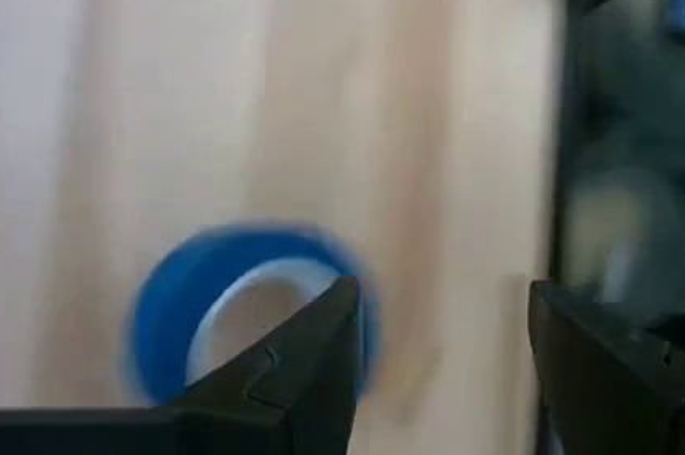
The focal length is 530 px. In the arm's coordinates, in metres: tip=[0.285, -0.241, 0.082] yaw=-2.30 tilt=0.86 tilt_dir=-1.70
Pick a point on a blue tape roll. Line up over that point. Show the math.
Blue tape roll: at (230, 255)
Spot straight below the gripper: (275, 289)
Offset right in the picture ≈ -0.019 m
Offset up in the picture ≈ 0.010 m
Picture right, in the arm's axes = (cos(yaw), sin(yaw)) = (cos(-2.30), sin(-2.30)) = (-0.666, -0.746)
Picture up, in the arm's axes = (-sin(yaw), cos(yaw)) = (0.746, -0.666)
Move = offset right × picture right + offset up × picture up = -0.019 × (-0.666, -0.746) + 0.010 × (0.746, -0.666) = (0.020, 0.008) m
New position = tip + move = (0.285, -0.241) + (0.020, 0.008) = (0.305, -0.233) m
Length of the move = √(0.020² + 0.008²) = 0.022 m
Lined up already (within 0.02 m)? 0.022 ≥ 0.02, so no
